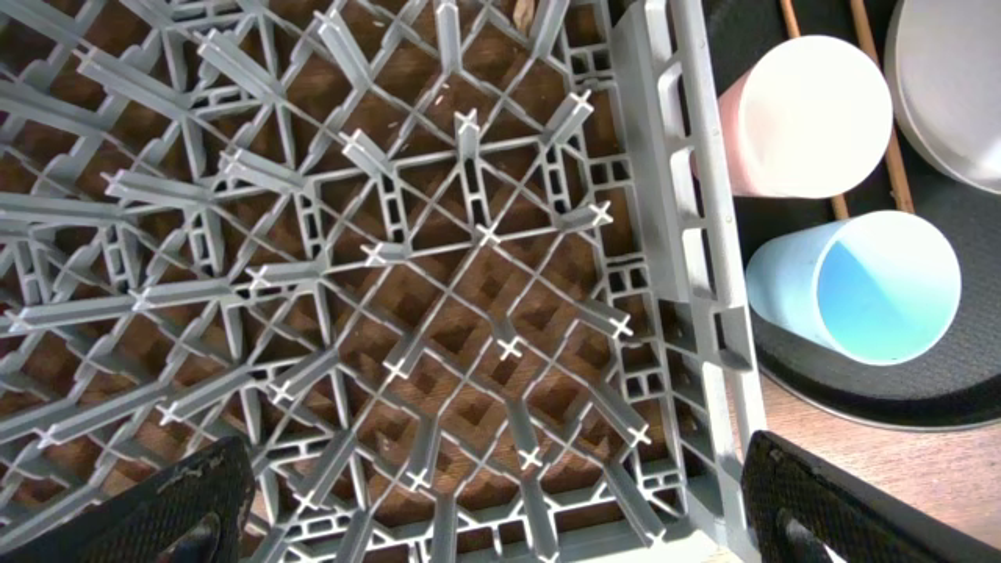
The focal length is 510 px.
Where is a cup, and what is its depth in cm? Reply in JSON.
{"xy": [853, 280], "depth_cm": 29.6}
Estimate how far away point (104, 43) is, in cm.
29.6
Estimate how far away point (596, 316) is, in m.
0.298
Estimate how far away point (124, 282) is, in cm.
30.2
